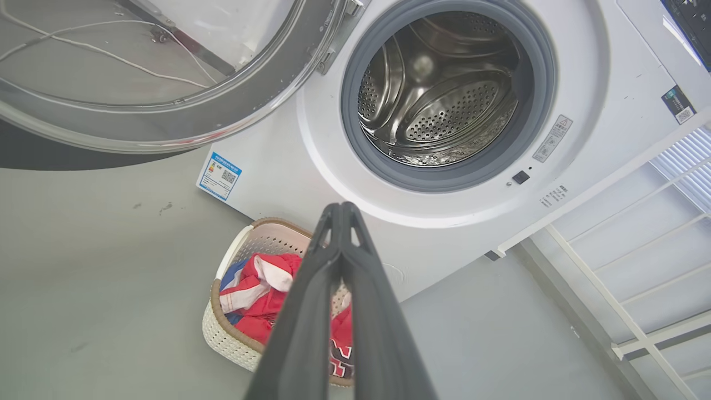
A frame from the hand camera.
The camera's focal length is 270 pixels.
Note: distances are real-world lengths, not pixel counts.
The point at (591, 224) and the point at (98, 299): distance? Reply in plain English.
The segment joining the point at (591, 224) and the point at (98, 299) has a length of 2244 millimetres.
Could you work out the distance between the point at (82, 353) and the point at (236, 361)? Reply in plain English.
The real-world distance between the point at (82, 353) and the point at (236, 361) is approximately 213 millimetres.
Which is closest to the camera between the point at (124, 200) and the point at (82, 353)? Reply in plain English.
Between the point at (124, 200) and the point at (82, 353), the lens is nearest to the point at (82, 353).
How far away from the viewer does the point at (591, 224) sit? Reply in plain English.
In this image, the depth of the point at (591, 224) is roughly 1633 millimetres.
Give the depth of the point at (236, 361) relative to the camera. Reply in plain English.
In this image, the depth of the point at (236, 361) is roughly 432 millimetres.
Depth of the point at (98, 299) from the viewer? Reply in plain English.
From where the picture was taken, the point at (98, 299) is about 413 millimetres away.
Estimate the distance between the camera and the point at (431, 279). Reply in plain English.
The z-distance from the camera to the point at (431, 279) is 676 millimetres.
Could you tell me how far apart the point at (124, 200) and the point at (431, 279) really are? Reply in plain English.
The distance from the point at (124, 200) to the point at (431, 279) is 700 millimetres.
